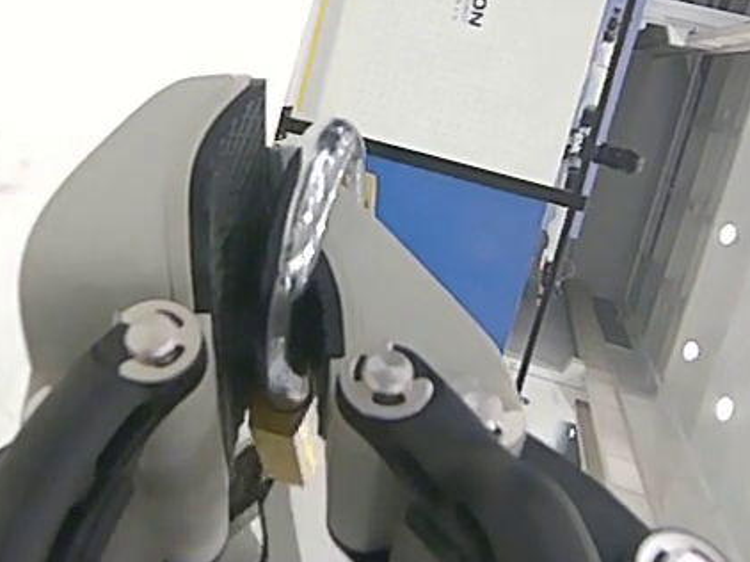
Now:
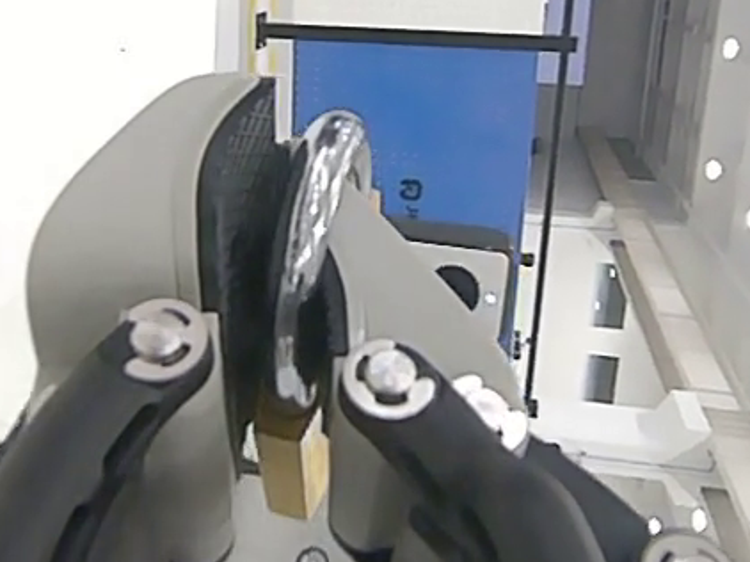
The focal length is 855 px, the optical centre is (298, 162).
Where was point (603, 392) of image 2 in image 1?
hidden
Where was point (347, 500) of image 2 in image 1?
on the gripper
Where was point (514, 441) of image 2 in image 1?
on the gripper
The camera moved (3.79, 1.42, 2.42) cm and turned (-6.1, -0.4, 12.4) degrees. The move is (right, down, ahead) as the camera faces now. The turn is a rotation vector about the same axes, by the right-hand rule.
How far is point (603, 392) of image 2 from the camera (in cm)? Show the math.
Match in image 1: hidden, so can't triangulate
Estimated depth ≈ 608.1 cm
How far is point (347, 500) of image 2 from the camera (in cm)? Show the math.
Match in image 1: it moves with the camera, so can't triangulate
Estimated depth ≈ 9.7 cm
